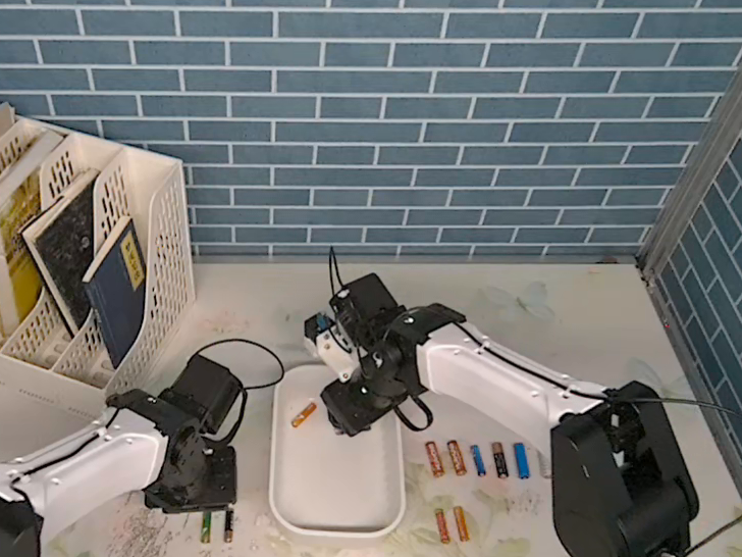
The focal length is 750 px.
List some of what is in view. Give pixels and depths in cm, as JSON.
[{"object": "dark blue book", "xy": [115, 292], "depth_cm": 99.6}, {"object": "yellow cover book", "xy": [0, 216], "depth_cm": 91.6}, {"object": "black cover book", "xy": [58, 244], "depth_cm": 99.3}]
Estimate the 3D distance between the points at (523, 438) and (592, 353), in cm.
57.4
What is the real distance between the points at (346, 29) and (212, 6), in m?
0.172
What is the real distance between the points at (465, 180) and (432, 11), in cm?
28.3
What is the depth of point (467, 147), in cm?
110.9
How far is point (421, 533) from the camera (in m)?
0.935
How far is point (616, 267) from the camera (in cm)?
125.0
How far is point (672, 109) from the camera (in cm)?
105.7
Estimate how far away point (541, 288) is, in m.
1.210
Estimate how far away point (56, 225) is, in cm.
98.4
